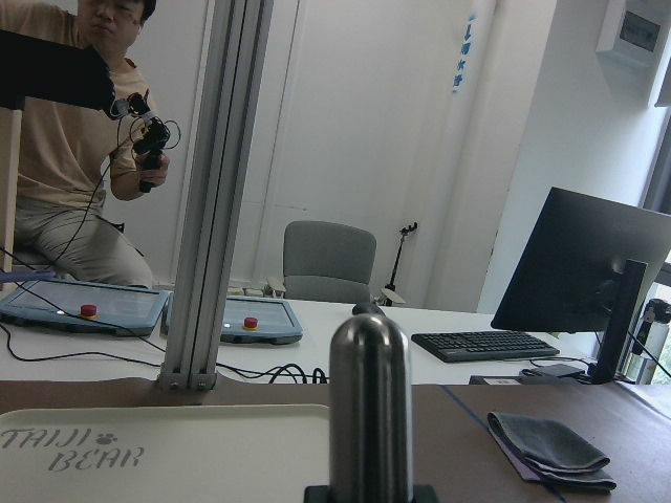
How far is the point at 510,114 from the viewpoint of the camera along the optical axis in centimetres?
231.0

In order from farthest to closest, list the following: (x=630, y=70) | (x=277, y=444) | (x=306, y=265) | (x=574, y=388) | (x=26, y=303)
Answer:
(x=630, y=70), (x=306, y=265), (x=26, y=303), (x=574, y=388), (x=277, y=444)

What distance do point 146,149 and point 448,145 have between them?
1.767m

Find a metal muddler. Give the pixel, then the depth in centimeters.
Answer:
(369, 402), 12.5 centimeters

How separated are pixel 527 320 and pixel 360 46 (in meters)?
1.978

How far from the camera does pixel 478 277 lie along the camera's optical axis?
2.435 meters

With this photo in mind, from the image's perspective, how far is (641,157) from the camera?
101.91 inches

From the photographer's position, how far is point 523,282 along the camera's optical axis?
101.4cm

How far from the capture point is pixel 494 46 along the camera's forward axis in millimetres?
2425

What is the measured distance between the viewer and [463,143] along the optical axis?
2576 mm

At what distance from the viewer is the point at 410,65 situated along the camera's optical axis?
2.707 m

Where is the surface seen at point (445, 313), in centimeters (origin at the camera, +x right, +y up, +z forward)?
(35.8, -19.6, 160.3)

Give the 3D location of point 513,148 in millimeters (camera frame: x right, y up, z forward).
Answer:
(828, 496, 2280)

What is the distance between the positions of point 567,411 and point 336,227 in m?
1.531

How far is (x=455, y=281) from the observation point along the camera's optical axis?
101.71 inches

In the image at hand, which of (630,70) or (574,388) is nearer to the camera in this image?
(574,388)

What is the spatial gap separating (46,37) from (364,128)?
5.518 ft

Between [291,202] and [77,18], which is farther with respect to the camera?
[291,202]
